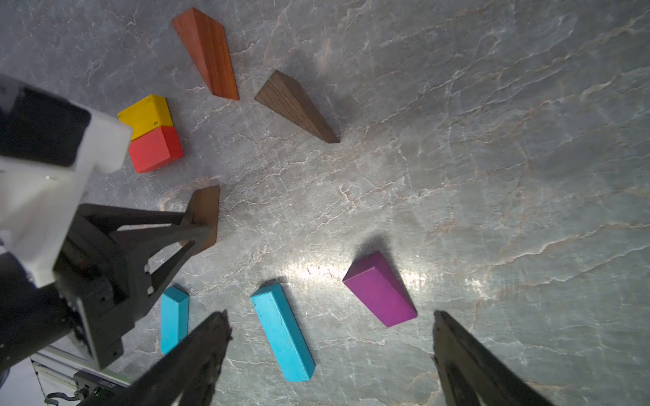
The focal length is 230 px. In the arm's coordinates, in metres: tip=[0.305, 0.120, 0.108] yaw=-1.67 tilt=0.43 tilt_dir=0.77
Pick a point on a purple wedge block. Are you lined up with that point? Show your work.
Purple wedge block: pixel (371, 281)
Going straight down, the gripper lands at: (367, 241)
Gap right in the picture ≈ 0.007 m
Gap up in the picture ≈ -0.020 m
Picture right, in the arm's axes = (cos(yaw), sin(yaw)) = (cos(-1.67), sin(-1.67)) = (-0.099, -0.995)
Picture up, in the arm's axes = (-sin(yaw), cos(yaw)) = (0.995, -0.099)
Move = gap right × picture right + gap up × picture up = 0.007 × (-0.099, -0.995) + (-0.020) × (0.995, -0.099) = (-0.021, -0.005) m
New position = tip + move = (0.305, 0.120) + (-0.021, -0.005) = (0.284, 0.115) m
Distance to move = √((-0.021)² + (-0.005)²) = 0.022 m
Lined up (within 0.02 m)? 0.022 ≥ 0.02, so no
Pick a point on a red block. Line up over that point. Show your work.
Red block: pixel (154, 150)
Going straight down, the gripper lands at: (367, 241)
Gap right in the picture ≈ -0.215 m
Gap up in the picture ≈ 0.068 m
Picture right, in the arm's axes = (cos(yaw), sin(yaw)) = (cos(-1.67), sin(-1.67)) = (-0.099, -0.995)
Picture up, in the arm's axes = (-sin(yaw), cos(yaw)) = (0.995, -0.099)
Move = gap right × picture right + gap up × picture up = -0.215 × (-0.099, -0.995) + 0.068 × (0.995, -0.099) = (0.089, 0.207) m
New position = tip + move = (0.305, 0.120) + (0.089, 0.207) = (0.394, 0.327) m
Distance to move = √(0.089² + 0.207²) = 0.225 m
Lined up before moving (within 0.02 m)? 0.225 ≥ 0.02, so no
